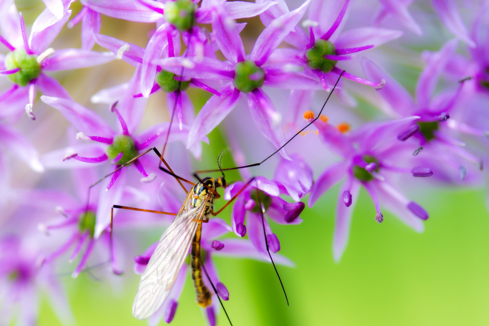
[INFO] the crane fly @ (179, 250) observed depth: 7 cm.
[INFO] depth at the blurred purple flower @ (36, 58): 7 cm.
